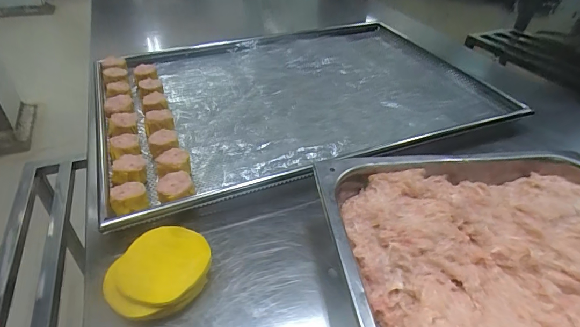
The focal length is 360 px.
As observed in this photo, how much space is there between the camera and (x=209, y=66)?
0.679 meters

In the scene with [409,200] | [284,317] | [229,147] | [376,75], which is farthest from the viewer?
[376,75]

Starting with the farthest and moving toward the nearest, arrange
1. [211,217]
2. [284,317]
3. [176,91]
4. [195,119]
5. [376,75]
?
1. [376,75]
2. [176,91]
3. [195,119]
4. [211,217]
5. [284,317]

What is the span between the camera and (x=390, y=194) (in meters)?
0.348

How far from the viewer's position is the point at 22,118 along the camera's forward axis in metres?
1.907

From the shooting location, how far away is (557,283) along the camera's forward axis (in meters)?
0.305

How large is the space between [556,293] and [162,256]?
0.342 m

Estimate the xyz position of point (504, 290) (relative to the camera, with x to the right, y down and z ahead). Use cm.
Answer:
(18.1, 10.7, 30.3)

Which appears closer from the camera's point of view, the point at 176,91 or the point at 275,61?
the point at 176,91

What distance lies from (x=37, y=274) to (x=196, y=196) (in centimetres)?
96.4

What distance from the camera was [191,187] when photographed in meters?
0.395

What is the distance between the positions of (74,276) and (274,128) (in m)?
0.977

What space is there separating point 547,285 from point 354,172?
192 millimetres

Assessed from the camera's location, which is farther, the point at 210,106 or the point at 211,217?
the point at 210,106

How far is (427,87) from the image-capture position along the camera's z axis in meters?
0.649

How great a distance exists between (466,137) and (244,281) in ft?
1.271

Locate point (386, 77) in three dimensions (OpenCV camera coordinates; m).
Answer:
(0.183, -0.164, 0.682)

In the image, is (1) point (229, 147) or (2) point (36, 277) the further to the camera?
(2) point (36, 277)

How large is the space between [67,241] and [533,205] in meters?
1.202

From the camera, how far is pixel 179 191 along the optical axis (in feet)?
1.290

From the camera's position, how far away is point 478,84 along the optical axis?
2.178ft

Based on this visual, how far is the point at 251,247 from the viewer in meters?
0.373

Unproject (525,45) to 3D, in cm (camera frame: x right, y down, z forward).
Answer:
(105.3, -52.5, 160.4)
